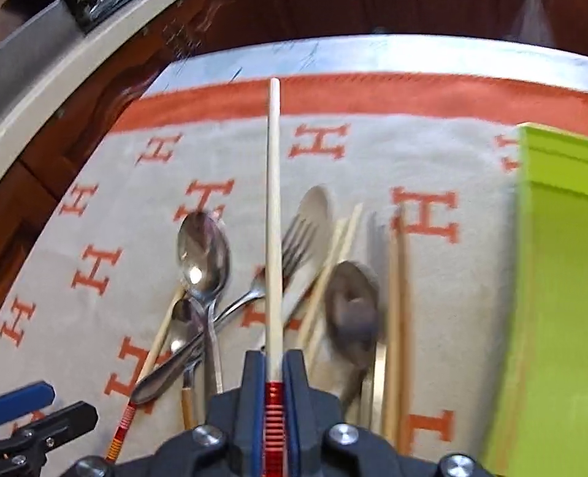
- What is the distance between the camera and the green tray seen at (576, 332)? Answer in meters. Format: JSON
- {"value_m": 0.169}
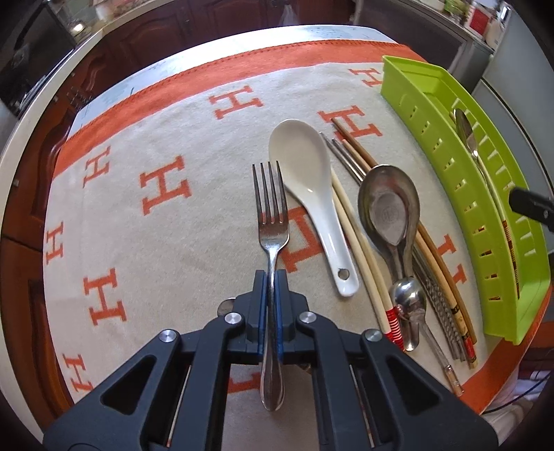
- What is the distance between the camera and the fork seen at (274, 222)? Answer in meters. Format: JSON
- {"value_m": 0.141}
